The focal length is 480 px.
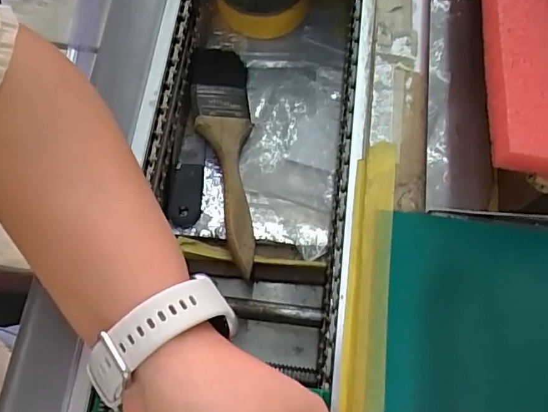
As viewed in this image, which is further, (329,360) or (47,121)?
(329,360)

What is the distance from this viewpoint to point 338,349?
0.272m

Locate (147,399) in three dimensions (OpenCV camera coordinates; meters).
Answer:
(-0.051, 0.079, 0.195)

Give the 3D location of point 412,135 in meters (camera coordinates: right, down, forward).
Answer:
(0.088, -0.044, 0.304)

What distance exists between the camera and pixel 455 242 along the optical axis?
0.280 meters

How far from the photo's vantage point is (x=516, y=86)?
0.900 ft

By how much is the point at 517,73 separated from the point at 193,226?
0.247 m

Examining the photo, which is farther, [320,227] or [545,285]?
[320,227]

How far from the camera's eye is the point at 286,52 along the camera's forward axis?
17.12 inches

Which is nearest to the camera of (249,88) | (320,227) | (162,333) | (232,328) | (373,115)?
(162,333)

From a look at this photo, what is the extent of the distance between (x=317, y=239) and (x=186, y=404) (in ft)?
0.689

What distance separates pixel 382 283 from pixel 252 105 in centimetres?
21.8

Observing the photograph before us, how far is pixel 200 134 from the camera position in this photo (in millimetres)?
384

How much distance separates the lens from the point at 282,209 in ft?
1.261

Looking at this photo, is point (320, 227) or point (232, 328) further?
point (320, 227)

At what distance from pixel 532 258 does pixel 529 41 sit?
0.130 metres

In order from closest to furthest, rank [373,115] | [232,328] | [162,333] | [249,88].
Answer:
1. [162,333]
2. [232,328]
3. [373,115]
4. [249,88]

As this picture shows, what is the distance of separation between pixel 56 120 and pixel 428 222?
21.3 centimetres

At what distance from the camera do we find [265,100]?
1.368 feet

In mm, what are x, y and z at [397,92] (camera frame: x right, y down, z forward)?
(81, -74, 315)

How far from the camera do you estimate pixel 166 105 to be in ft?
1.071

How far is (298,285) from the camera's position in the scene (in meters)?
0.389

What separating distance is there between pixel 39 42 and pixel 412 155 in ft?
0.736
